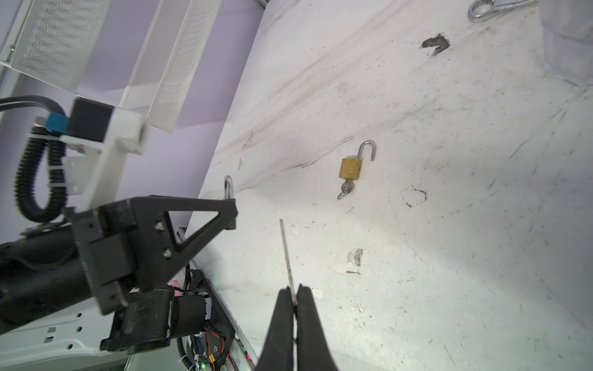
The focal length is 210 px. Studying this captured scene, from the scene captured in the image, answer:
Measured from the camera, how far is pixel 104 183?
0.162m

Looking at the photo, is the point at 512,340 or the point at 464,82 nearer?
the point at 512,340

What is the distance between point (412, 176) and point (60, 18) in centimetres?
58.6

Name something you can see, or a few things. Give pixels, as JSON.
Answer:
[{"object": "thin silver key", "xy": [285, 250]}]

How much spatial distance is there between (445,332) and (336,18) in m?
0.448

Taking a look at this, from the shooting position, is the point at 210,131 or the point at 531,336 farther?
the point at 210,131

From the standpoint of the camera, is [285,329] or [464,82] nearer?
[285,329]

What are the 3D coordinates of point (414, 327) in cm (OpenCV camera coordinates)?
(10.8, 12.3, 18.4)

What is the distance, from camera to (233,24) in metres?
0.626

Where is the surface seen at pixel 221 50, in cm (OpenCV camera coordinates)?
(-21.3, -35.9, 61.8)

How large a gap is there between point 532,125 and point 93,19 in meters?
0.640

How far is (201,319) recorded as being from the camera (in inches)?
14.54

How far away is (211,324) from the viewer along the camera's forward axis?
1.235ft

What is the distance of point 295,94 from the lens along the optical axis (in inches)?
16.03

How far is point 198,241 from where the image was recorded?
0.582ft

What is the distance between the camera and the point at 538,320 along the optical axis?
140 millimetres

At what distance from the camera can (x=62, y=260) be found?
0.474 ft

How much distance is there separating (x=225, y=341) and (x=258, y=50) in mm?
638
